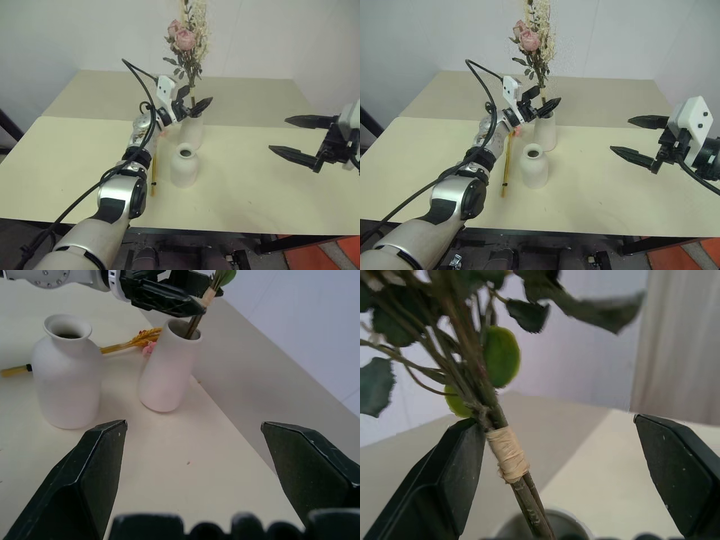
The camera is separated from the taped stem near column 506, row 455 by 9.6 cm.
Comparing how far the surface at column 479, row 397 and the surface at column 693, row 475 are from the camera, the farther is the surface at column 479, row 397.
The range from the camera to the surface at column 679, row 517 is 7.1 cm.
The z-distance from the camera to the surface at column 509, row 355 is 10.1 cm.
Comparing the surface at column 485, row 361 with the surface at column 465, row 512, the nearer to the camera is the surface at column 465, row 512.
